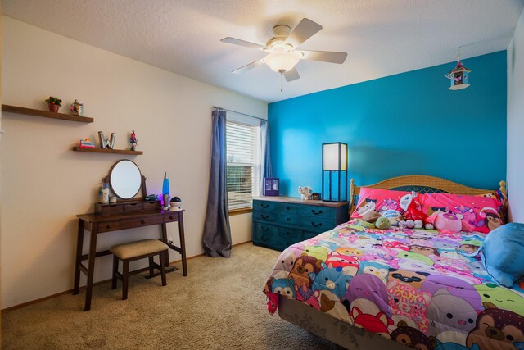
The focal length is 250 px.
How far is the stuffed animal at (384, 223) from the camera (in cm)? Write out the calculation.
Edges: (374, 223), (391, 223)
Actual size ≈ 16.9 cm
Size in the image = 391 - 374 = 17 px
Distance from the camera = focal length × actual size / size in the image = 250 × 16.9 / 17 = 248.5 cm
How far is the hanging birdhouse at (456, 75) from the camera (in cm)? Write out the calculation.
Edges: (459, 60), (459, 90)
Actual size ≈ 29.5 cm
Size in the image = 90 - 60 = 30 px
Distance from the camera = focal length × actual size / size in the image = 250 × 29.5 / 30 = 245.8 cm
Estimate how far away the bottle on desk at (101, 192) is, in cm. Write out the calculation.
Edges: (101, 182), (100, 202)
Actual size ≈ 21.6 cm
Size in the image = √((101 - 100)² + (202 - 182)²) = 20 px
Distance from the camera = focal length × actual size / size in the image = 250 × 21.6 / 20 = 270.0 cm
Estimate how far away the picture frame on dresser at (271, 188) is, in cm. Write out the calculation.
Edges: (271, 177), (271, 196)
Actual size ≈ 33.4 cm
Size in the image = 196 - 177 = 19 px
Distance from the camera = focal length × actual size / size in the image = 250 × 33.4 / 19 = 439.5 cm
